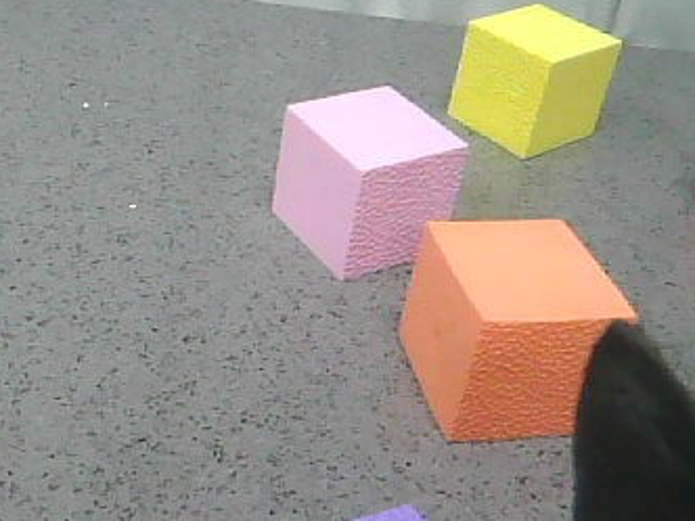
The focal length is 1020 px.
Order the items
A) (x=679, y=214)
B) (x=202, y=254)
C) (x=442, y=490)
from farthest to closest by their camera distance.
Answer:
(x=679, y=214) → (x=202, y=254) → (x=442, y=490)

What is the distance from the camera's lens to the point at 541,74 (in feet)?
1.828

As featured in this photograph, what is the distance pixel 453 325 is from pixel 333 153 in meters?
0.103

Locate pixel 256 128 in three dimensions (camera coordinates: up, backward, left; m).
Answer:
(0.074, -0.569, 0.051)

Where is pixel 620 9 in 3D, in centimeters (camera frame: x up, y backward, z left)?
(17.5, -73.2, -18.8)

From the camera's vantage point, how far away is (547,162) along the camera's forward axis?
58.8cm

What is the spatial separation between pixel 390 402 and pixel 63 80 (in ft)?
0.981

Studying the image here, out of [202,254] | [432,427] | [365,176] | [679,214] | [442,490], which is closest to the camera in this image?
[442,490]

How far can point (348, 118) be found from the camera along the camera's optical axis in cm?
46.9

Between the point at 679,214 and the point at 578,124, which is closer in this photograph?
the point at 679,214

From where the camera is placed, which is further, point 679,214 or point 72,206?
point 679,214

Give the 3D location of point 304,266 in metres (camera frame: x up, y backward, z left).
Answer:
(-0.003, -0.471, 0.020)

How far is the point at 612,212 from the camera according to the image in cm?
55.3

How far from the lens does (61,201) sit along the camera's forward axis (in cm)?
48.4

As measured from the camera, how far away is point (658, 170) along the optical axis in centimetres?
60.0

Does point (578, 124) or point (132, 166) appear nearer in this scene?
point (132, 166)

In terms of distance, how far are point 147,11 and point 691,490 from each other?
0.642 metres

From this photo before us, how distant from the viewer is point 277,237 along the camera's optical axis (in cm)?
48.8

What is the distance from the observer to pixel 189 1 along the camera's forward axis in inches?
27.64

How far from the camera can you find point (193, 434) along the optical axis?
1.238 feet

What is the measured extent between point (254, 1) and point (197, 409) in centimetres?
41.0

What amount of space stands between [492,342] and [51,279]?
192 mm

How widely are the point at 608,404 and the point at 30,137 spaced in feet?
1.557
